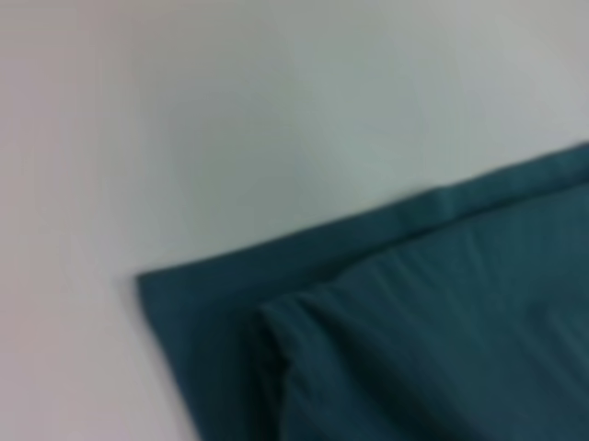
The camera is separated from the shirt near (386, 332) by 24.0 cm.
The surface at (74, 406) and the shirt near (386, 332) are 12.7 cm apart.
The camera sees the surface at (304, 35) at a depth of 37.4 cm.
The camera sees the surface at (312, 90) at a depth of 35.0 cm.
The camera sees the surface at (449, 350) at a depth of 25.2 cm.
